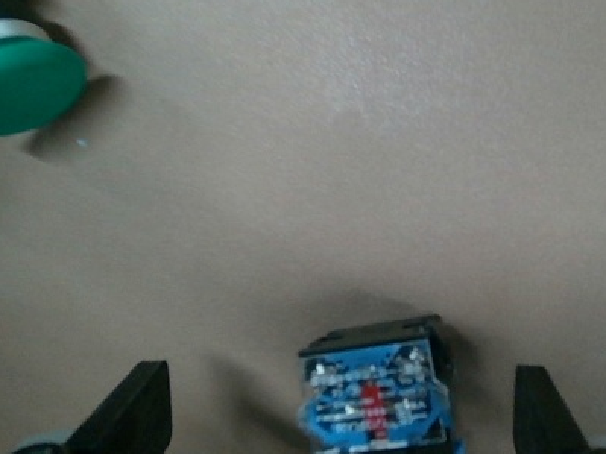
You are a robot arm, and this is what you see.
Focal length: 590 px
Prompt: How much do the fingers need to go left or right to get in line with the blue-based switch at (x=369, y=412) in millimeters? A rough figure will do. Tell me briefly.
Response: Roughly 7 millimetres right.

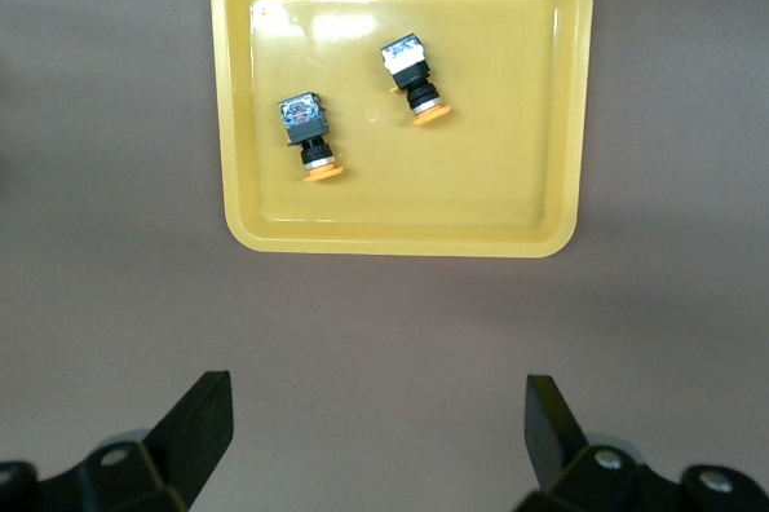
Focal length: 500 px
Prompt: How much do the fingers need to go left or right to get in line with the tray at (x=517, y=163) in millimeters? A rough figure will do. Tell me briefly.
Response: Roughly 111 millimetres right.

